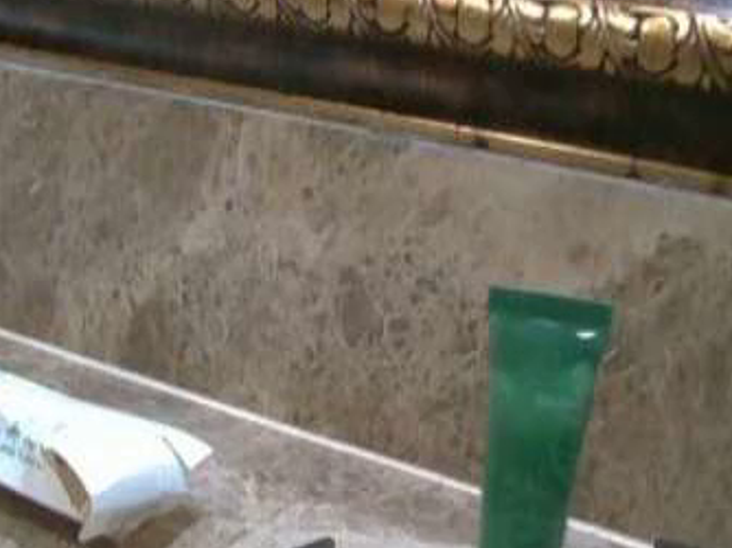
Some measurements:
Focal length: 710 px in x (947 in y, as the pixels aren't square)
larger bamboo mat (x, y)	No larger bamboo mat in this image.
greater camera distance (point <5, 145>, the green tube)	Point <5, 145>.
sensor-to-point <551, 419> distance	0.206m.
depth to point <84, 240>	0.434m.
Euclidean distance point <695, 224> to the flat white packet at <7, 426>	0.276m.
